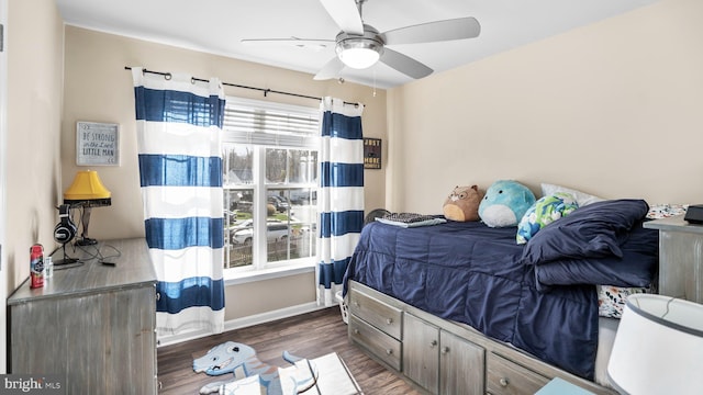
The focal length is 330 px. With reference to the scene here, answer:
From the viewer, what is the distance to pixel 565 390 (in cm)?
106

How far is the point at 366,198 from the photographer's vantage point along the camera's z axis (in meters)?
3.87

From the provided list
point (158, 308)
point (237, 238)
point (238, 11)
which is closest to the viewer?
point (238, 11)

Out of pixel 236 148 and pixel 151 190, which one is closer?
pixel 151 190

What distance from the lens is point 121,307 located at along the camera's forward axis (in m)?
1.46

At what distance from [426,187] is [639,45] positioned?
198cm

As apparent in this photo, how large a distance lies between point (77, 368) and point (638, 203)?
272 centimetres

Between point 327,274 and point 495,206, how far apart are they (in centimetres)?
173

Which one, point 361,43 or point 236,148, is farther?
point 236,148

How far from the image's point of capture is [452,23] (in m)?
1.59

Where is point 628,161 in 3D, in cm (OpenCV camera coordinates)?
(179, -23, 214)

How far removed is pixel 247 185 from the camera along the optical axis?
10.3ft

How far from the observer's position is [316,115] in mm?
3408

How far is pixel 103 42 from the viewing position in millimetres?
2453

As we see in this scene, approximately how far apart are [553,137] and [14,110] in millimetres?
3145

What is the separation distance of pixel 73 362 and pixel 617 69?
3.39 meters

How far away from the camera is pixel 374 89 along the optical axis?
12.6 feet

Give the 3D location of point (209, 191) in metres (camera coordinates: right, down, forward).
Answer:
(-1.18, -0.05, 2.75)

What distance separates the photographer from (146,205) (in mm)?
2523

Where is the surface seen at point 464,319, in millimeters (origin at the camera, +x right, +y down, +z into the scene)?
(637, 693, 1874)

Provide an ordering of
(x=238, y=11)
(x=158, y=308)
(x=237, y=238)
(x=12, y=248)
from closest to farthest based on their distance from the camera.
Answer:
(x=12, y=248)
(x=238, y=11)
(x=158, y=308)
(x=237, y=238)

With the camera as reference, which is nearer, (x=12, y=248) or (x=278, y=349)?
(x=12, y=248)

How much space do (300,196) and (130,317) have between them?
2.10m
